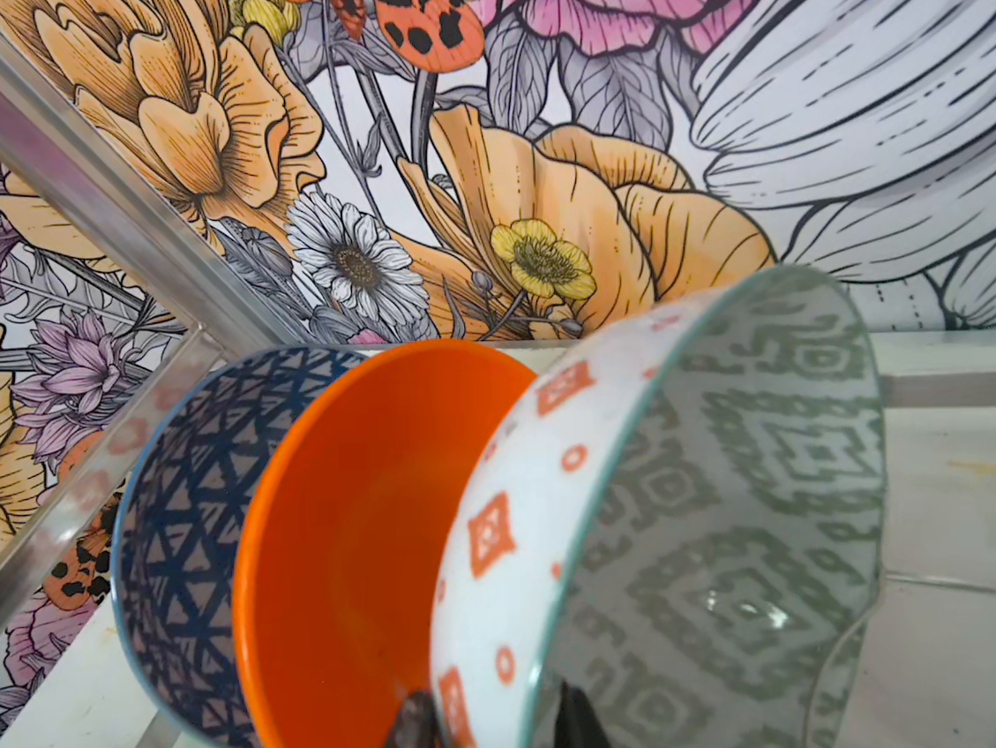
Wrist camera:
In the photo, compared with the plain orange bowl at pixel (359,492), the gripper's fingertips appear lower.
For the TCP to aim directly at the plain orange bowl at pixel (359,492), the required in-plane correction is 3 cm to the left and 0 cm up.
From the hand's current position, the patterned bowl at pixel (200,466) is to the left.
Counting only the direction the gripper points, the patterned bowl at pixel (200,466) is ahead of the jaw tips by 8 cm.
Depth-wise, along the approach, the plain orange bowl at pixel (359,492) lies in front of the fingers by 6 cm.
